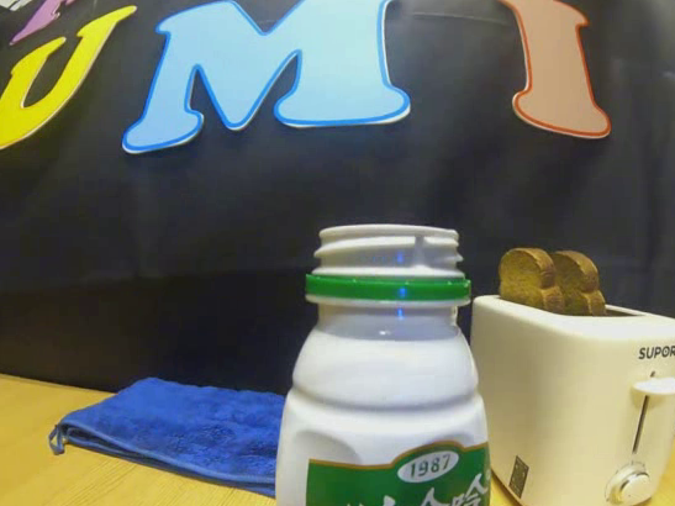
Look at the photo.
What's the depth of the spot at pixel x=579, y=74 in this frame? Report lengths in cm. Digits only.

40.8

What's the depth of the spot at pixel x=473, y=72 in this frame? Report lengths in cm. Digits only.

41.5

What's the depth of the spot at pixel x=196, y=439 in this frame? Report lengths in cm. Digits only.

29.6

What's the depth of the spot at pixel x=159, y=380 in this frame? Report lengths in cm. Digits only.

44.0

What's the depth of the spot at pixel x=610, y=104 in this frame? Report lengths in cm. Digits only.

40.4

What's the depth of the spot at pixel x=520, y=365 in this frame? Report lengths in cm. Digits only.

24.2

